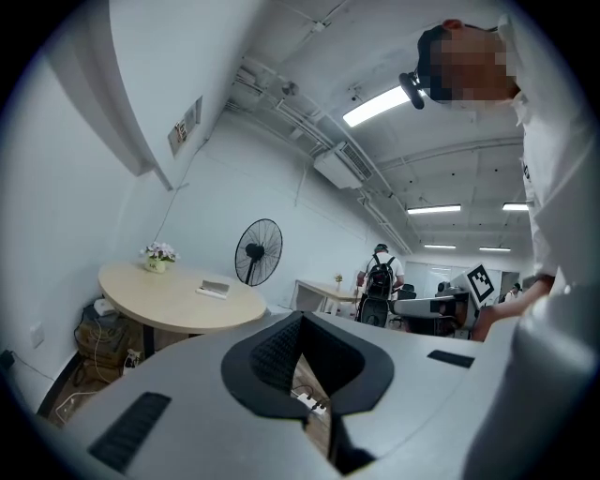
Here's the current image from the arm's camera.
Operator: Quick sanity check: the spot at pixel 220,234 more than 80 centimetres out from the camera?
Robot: yes
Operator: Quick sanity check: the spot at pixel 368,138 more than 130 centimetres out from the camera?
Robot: yes
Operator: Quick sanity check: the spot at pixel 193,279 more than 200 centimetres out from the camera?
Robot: no
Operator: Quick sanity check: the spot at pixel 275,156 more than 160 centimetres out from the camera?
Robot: yes
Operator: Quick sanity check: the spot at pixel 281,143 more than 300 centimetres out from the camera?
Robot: no
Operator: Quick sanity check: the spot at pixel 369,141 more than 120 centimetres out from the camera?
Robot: yes
